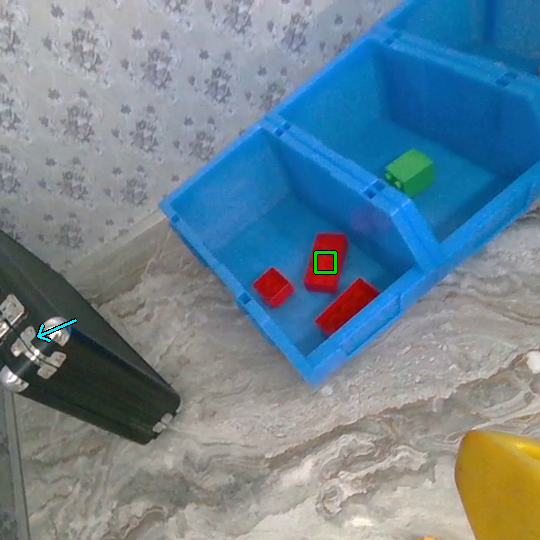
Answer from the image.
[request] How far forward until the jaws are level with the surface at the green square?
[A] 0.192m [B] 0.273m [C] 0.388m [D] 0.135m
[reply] [C] 0.388m
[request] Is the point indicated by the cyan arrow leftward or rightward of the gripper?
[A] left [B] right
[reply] [A] left
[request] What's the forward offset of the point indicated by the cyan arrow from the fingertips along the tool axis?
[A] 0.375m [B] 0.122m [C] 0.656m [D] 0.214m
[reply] [D] 0.214m
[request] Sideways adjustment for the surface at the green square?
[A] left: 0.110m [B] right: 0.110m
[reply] [B] right: 0.110m
